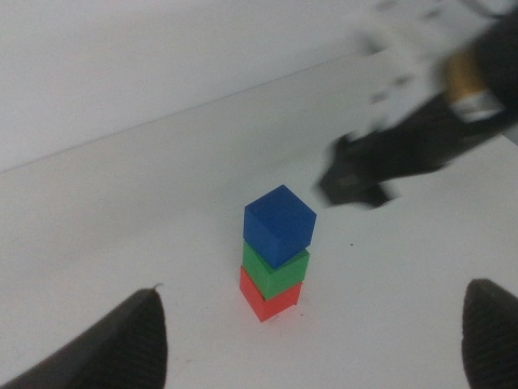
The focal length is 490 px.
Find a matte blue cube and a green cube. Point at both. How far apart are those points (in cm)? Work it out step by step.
Matte blue cube: pixel (280, 217), depth ≈ 46.1 cm
Green cube: pixel (272, 280), depth ≈ 48.5 cm
Gap across the image ≈ 6.4 cm
Depth gap = 48.5 − 46.1 = 2.4 cm
Distance = √(gap across the image² + depth gap²) = √(6.4² + 2.4²) = 6.8 cm
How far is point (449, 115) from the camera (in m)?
0.283
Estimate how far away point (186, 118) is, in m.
0.765
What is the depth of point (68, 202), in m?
0.636
